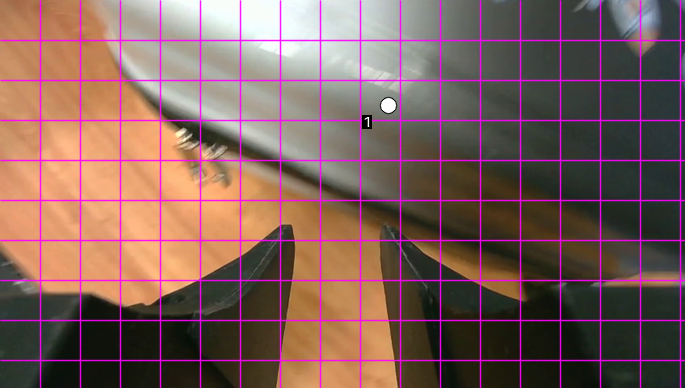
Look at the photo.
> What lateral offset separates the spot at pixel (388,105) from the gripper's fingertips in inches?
1.1 inches to the right.
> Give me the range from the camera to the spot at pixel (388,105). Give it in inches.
6.1 inches.
